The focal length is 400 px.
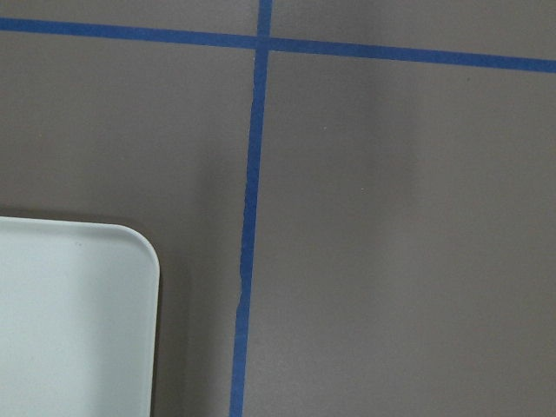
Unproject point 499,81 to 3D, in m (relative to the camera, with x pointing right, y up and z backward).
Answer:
(0.175, 0.100, -0.316)

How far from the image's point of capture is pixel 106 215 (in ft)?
1.022

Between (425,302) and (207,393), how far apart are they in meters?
0.185

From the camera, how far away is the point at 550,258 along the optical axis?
0.316 meters

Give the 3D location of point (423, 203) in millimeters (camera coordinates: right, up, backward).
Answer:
(114, 3, -315)

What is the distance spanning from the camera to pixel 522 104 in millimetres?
316

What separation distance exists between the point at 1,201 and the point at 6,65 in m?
0.107

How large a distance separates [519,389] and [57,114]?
1.384ft

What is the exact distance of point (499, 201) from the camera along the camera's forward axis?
0.316 metres

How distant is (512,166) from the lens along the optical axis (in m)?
0.316

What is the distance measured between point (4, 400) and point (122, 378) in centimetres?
9.3

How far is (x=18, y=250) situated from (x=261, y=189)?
0.631 ft

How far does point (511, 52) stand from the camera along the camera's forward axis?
0.316 meters

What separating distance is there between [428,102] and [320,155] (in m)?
0.096

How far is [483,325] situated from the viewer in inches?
12.40

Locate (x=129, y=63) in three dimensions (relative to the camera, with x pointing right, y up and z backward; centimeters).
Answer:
(-11.6, 11.2, -31.3)

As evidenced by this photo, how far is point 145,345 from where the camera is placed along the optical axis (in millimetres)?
308

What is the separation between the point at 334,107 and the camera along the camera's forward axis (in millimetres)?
315
